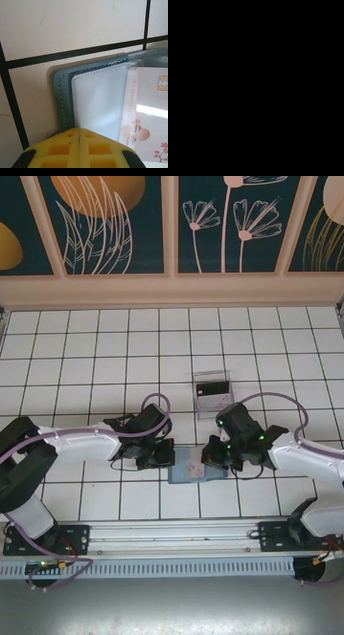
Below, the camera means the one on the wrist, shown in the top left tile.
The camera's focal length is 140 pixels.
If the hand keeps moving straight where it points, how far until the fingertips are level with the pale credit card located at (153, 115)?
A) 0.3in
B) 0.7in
B)
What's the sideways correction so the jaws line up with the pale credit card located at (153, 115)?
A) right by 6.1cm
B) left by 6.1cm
A)
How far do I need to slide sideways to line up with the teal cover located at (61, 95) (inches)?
Left by 0.4in.
